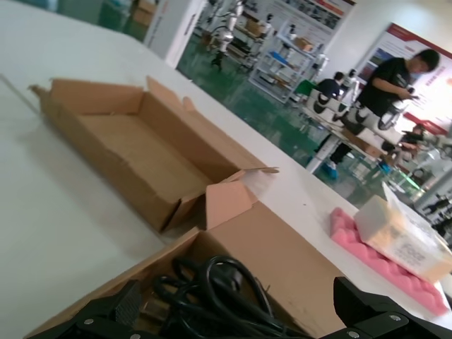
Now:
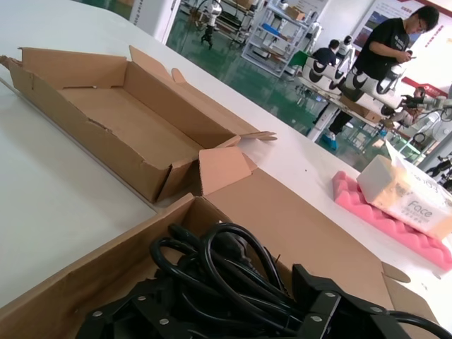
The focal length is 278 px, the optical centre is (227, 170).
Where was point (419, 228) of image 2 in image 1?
[412, 270]
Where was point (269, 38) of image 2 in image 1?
[276, 65]
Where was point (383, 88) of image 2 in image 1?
[385, 122]
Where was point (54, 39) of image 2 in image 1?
[77, 64]
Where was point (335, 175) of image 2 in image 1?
[333, 211]
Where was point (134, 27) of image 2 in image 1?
[150, 53]
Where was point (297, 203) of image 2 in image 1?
[295, 239]
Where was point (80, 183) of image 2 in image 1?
[94, 210]
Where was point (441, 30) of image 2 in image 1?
[442, 70]
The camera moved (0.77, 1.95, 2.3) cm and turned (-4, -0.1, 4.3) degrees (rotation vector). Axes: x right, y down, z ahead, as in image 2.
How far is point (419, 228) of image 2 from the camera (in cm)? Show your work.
In image 1: (412, 270)
Lens distortion: small
Without the rotation = (412, 270) rotated by (4, 0.1, -4.3) degrees = (415, 235)
Shift in y = 235 - 228 = 7 px, too small to triangulate
Depth ≈ 48.5 cm
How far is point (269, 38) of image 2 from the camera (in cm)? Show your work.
In image 1: (276, 65)
Lens distortion: small
Without the rotation = (276, 65) rotated by (4, 0.1, -4.3) degrees = (269, 39)
Shift in y = 39 - 38 = 1 px, too small to triangulate
Depth ≈ 564.7 cm
